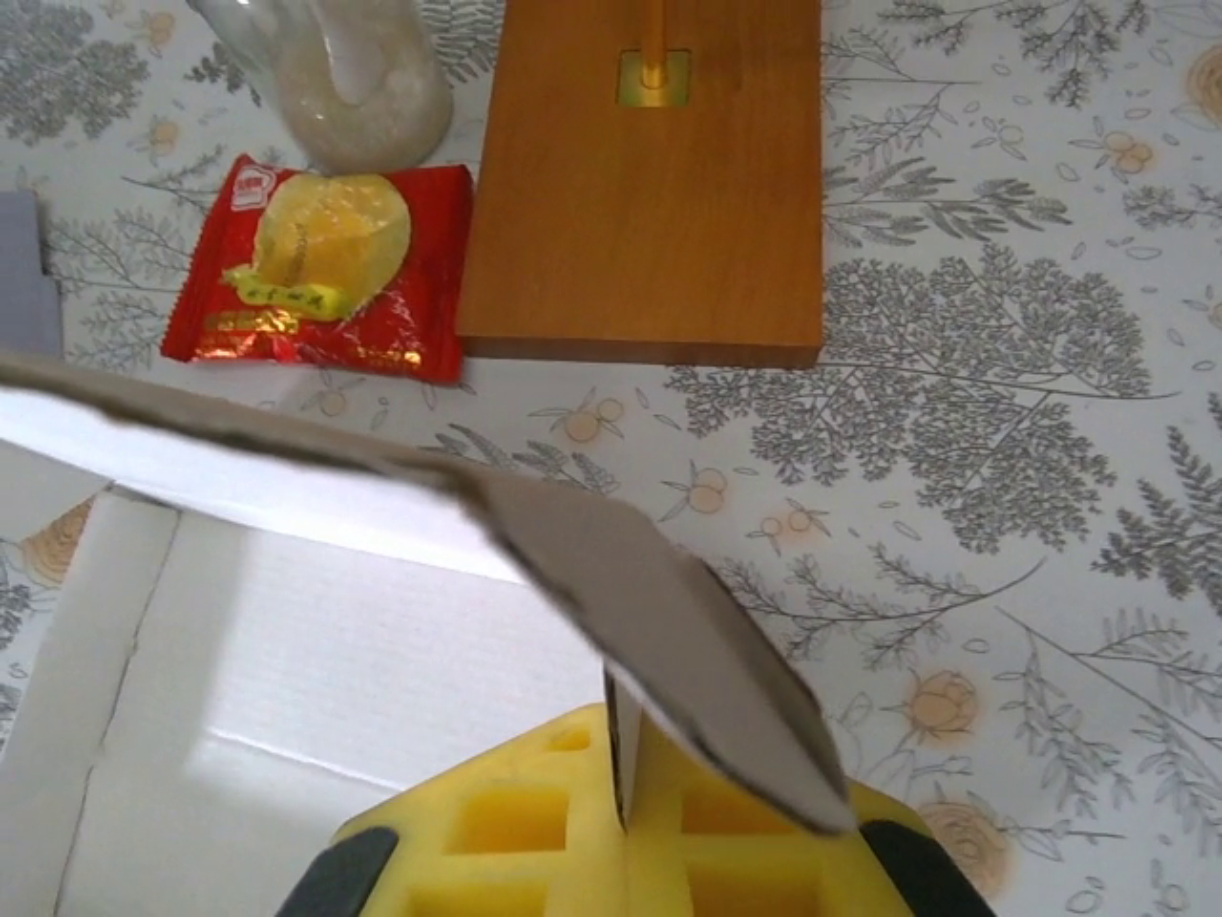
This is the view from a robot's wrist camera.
Which way, right or left in the image, would the red packet at [325, 272] be shoved if the wooden block at [642, 234] were pushed straight into it? -> Left
If you cut the photo in half but wanted to keep the part of the paper box at [308, 616], which half would you keep, left or right? -> Left
From the camera's view, a person staring at the wooden block at [642, 234] hears 'look at the red packet at [325, 272]'. Which way do they turn, left or right? -> Left
